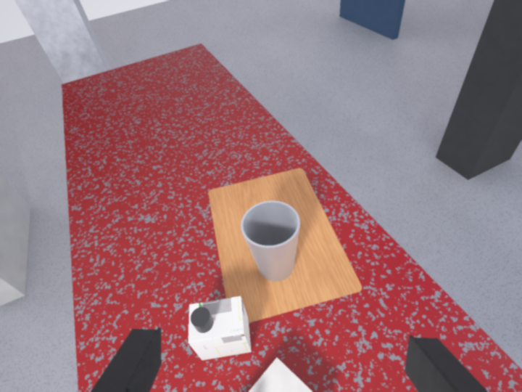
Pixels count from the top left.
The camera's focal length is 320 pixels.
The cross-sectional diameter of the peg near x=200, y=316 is 1.0 inches.
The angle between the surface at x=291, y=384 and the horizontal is 0°.
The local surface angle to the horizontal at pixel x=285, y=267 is 84°.
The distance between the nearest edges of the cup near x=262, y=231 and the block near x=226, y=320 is 2.3 inches.
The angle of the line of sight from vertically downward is 44°.
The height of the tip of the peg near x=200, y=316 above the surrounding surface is 0.8 inches.
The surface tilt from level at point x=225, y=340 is 90°.
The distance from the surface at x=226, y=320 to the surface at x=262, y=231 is 5.9 inches.
